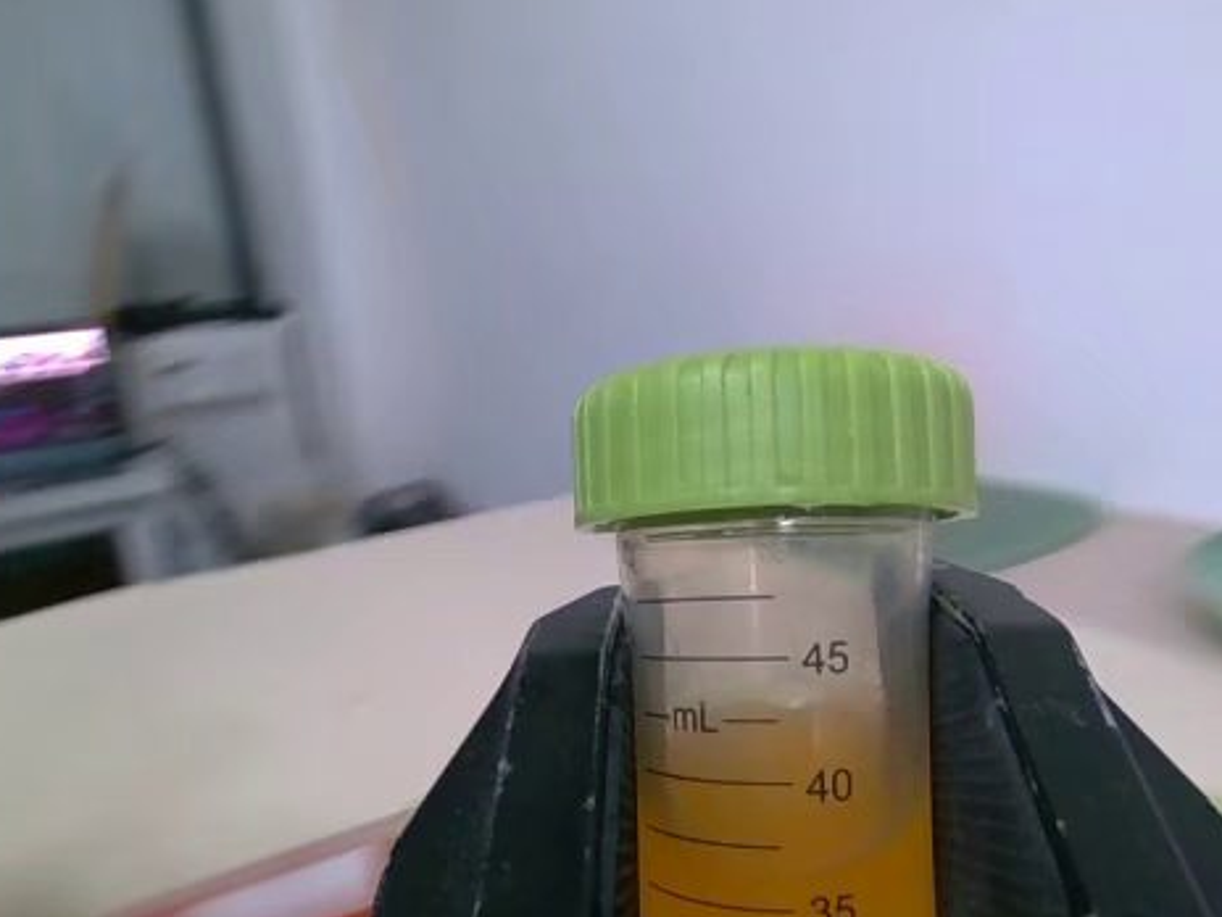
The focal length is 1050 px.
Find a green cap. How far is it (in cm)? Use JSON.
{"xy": [775, 438], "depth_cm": 7.9}
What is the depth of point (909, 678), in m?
0.086
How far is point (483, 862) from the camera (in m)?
0.063
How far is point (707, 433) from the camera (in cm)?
8.0
